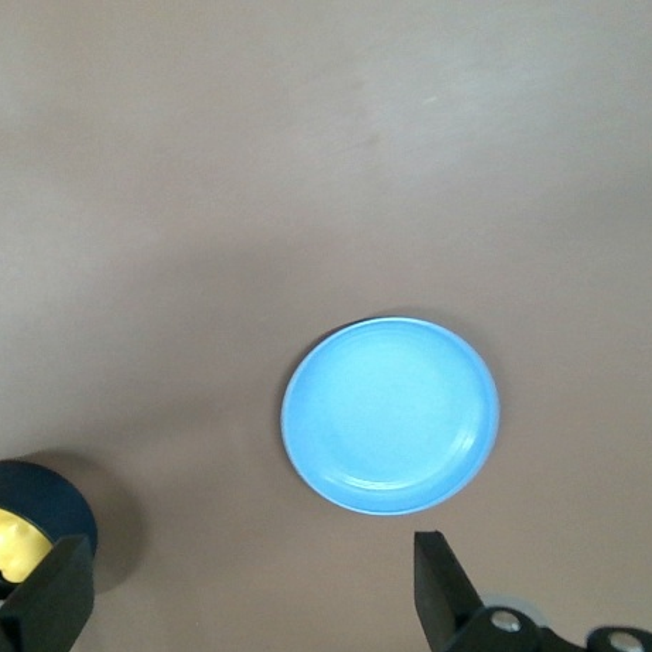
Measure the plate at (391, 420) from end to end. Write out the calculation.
True span ≈ 19.9 cm
Opposite edges: (282, 415), (498, 415)
Apparent span = 498 - 282 = 216 px
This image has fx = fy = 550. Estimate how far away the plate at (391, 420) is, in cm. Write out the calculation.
Distance from the camera = focal length × true span / apparent span = 550 × 19.9 / 216 = 50.7 cm
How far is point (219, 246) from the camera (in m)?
0.495
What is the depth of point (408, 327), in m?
0.494
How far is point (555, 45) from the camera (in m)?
0.444
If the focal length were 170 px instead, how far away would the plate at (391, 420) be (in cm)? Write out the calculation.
Distance from the camera = focal length × true span / apparent span = 170 × 19.9 / 216 = 15.7 cm
